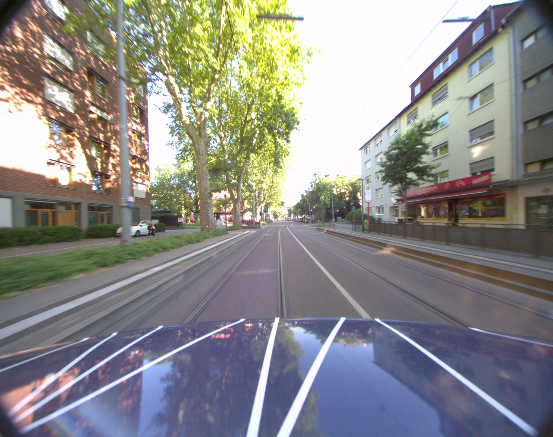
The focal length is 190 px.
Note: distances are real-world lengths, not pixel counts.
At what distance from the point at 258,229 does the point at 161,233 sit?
11.3m

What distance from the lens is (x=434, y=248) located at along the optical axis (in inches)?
322

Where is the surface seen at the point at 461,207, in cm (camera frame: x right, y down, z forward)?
(1722, -120, 1823)

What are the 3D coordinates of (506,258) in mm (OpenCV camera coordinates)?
(7181, 1200, 6098)

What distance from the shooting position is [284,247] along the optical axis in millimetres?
11107

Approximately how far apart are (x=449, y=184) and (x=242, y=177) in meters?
21.2

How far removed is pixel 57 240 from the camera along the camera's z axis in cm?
1275

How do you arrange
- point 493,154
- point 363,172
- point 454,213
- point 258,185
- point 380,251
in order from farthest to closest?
point 258,185, point 363,172, point 454,213, point 493,154, point 380,251

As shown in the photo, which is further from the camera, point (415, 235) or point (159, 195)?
point (159, 195)

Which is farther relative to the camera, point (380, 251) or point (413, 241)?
point (413, 241)

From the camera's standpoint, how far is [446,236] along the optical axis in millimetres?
8422

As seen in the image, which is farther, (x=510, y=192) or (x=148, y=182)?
(x=148, y=182)

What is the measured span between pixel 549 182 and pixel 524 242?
37.3 ft

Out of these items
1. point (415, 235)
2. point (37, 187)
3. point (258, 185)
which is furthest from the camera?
point (258, 185)

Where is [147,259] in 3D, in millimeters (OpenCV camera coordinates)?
(-4509, 1345, 6718)

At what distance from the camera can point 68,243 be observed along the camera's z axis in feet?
44.0

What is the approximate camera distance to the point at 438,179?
19954 millimetres

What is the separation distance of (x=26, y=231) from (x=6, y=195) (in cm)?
284

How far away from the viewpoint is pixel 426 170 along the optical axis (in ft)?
56.2

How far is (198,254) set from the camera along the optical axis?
25.6 ft

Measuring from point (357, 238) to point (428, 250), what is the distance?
4.71m

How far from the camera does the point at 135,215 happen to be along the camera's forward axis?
73.3ft

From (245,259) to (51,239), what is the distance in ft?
45.2
